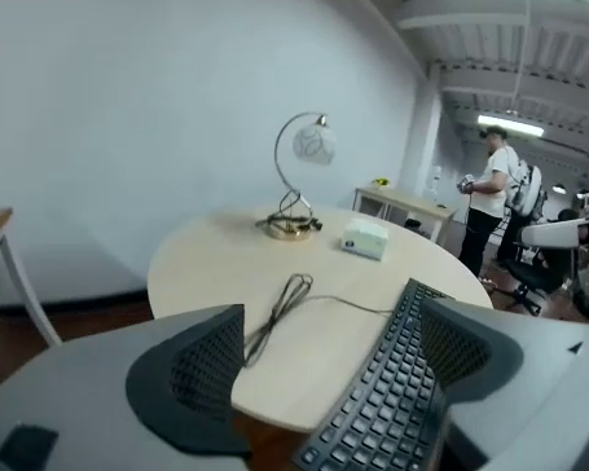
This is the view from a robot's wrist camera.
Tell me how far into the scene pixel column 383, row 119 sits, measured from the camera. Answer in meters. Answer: 2.004 meters
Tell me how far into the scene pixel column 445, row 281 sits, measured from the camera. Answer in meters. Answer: 0.452 meters
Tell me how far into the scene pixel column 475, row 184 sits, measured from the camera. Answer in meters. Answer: 1.192 meters
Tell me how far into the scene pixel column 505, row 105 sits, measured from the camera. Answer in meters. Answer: 2.025 meters
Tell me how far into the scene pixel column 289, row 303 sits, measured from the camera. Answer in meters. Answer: 0.354 meters
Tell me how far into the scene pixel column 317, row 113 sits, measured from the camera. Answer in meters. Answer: 1.427 meters
